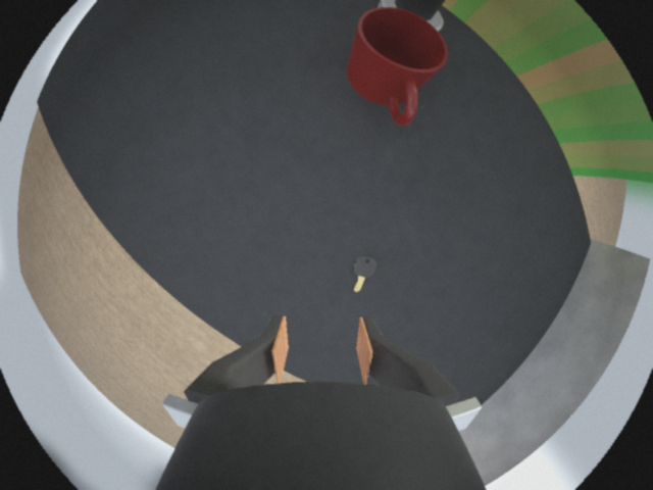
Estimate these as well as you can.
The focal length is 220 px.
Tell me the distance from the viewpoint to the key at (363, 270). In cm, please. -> Around 23.4 centimetres.
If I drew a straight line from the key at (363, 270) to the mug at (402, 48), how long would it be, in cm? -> roughly 26.0 centimetres
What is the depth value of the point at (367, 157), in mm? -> Roughly 210 millimetres from the viewpoint.
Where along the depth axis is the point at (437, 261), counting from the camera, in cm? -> About 23.9 centimetres.
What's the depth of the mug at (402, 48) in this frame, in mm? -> It's roughly 160 millimetres from the lens.
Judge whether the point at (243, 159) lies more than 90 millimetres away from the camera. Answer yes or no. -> yes
